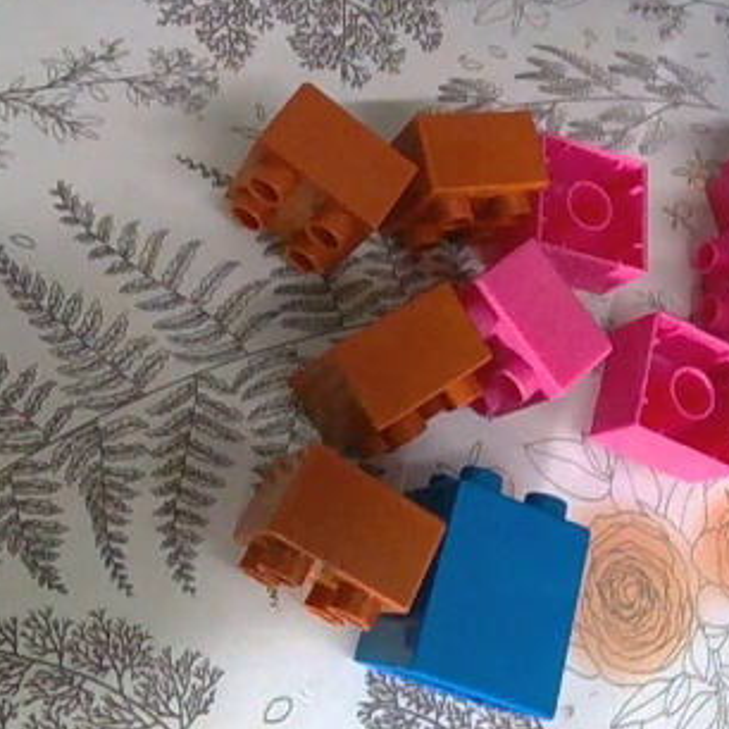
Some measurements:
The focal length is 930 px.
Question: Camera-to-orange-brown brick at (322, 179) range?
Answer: 0.196 m

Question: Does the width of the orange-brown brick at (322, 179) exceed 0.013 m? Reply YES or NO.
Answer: YES

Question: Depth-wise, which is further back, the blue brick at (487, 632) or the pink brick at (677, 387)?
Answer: the pink brick

